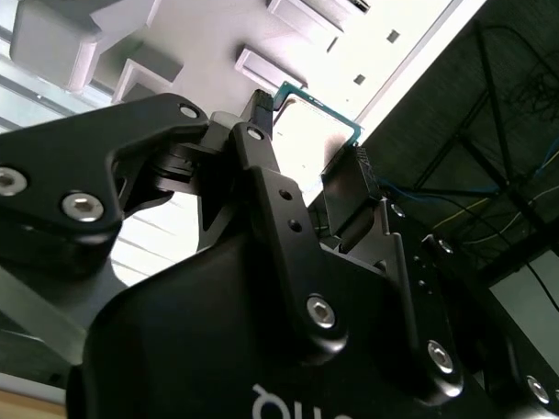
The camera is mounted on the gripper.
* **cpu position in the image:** column 318, row 126
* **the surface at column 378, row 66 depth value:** 29.4 centimetres.
